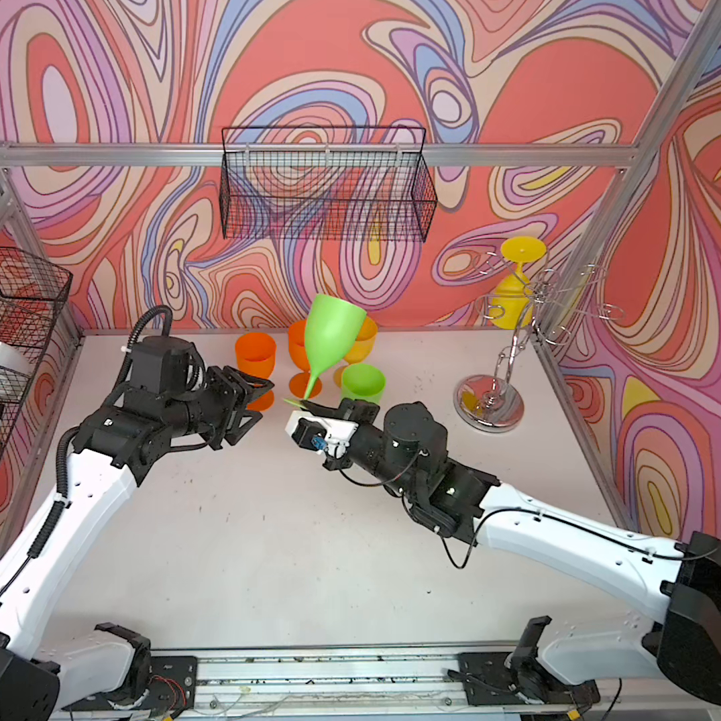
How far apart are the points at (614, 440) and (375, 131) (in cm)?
79.3
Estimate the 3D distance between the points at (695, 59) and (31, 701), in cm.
123.9
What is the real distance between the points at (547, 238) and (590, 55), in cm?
36.0
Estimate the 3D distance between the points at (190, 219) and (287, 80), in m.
0.338
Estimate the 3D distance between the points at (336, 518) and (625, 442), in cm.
60.3
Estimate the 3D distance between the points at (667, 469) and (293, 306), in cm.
82.5
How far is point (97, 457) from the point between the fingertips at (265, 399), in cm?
29.1
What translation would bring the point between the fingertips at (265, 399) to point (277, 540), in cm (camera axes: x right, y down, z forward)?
1.5, 26.3, 15.9
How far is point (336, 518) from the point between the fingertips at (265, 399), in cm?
32.4
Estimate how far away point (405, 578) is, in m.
0.858
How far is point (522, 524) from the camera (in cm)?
51.6
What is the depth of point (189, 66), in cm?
83.9
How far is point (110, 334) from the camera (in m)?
1.268
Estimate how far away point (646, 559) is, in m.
0.450
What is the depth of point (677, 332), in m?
0.851
